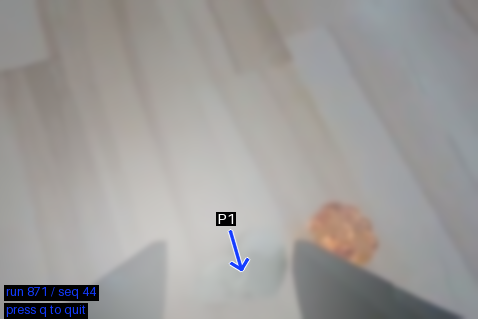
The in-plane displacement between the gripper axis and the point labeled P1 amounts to 0.006 meters right and 0.008 meters down.
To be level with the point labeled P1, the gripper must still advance 0.005 meters.
